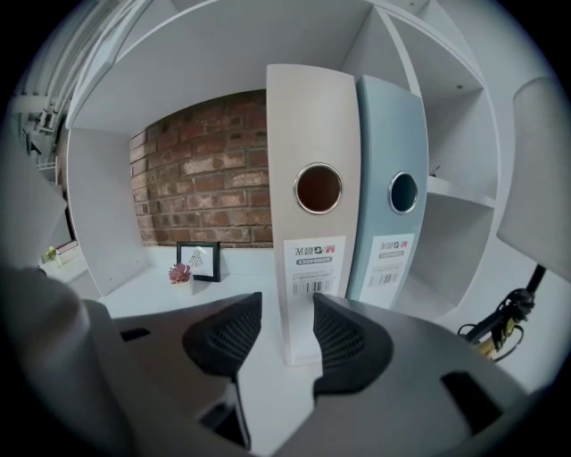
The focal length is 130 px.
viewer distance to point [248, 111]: 31.9 cm
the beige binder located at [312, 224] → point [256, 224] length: 35.8 cm
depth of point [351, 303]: 7.4 cm
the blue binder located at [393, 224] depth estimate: 8.1 cm
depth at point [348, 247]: 10.1 cm
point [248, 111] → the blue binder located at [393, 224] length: 46.1 cm
